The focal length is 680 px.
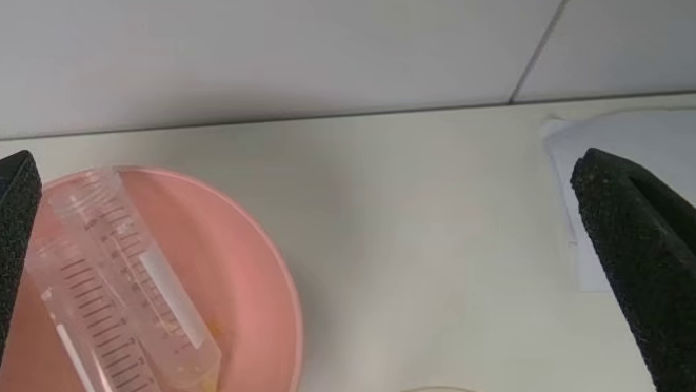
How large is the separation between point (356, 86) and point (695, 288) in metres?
0.294

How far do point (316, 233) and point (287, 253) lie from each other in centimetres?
1.9

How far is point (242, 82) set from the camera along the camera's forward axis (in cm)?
35.8

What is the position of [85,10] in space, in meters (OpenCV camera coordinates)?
(-0.117, -0.083, 0.289)

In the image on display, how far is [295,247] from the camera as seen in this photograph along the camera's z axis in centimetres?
36.4

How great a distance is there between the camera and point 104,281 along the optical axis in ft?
0.949

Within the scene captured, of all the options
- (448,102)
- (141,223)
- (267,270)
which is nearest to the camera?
(267,270)

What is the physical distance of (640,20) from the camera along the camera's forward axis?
1.190ft

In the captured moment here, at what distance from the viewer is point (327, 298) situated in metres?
0.353

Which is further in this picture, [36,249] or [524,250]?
[524,250]

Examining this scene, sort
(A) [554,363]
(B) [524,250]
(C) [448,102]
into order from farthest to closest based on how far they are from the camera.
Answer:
(C) [448,102]
(B) [524,250]
(A) [554,363]

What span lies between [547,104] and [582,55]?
4.3 cm

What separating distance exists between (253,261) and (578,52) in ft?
0.695

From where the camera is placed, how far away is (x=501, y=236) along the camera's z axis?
14.83 inches

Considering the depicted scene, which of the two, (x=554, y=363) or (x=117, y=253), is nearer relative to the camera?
(x=117, y=253)

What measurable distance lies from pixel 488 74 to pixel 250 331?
19.2 cm

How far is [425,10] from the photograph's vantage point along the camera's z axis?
32.9 cm

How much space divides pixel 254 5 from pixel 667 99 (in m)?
0.261

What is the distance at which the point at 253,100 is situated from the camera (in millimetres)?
374

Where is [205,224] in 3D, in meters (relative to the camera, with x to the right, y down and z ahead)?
(-0.066, 0.013, 0.306)

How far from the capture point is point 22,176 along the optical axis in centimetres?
10.8

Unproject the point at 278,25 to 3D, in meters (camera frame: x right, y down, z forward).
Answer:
(-0.034, -0.081, 0.320)

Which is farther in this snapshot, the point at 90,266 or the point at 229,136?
the point at 229,136
